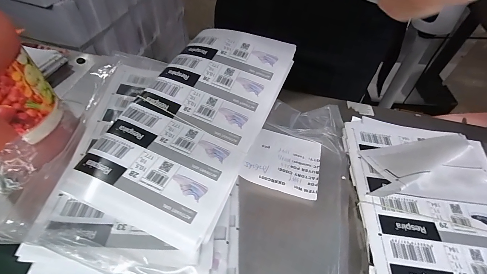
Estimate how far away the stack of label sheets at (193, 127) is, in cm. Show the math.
Opposite edges: (227, 29), (132, 226)
Real span ≈ 22.5 cm
Span in pixels = √((227 - 132)² + (226 - 29)²) = 219 px
Focal length ≈ 250 px
Distance = focal length · real span / span in pixels = 250 · 22.5 / 219 = 25.7 cm
